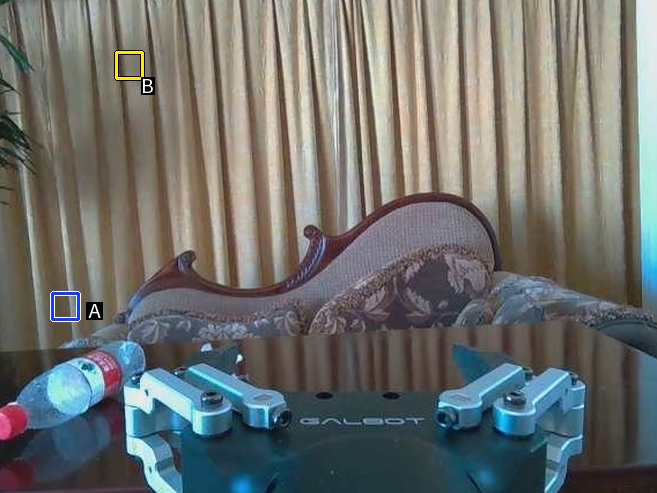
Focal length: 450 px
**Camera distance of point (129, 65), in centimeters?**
It's roughly 247 centimetres from the lens.

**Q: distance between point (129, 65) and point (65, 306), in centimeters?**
Best guess: 141 centimetres.

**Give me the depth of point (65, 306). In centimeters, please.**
257 centimetres from the camera.

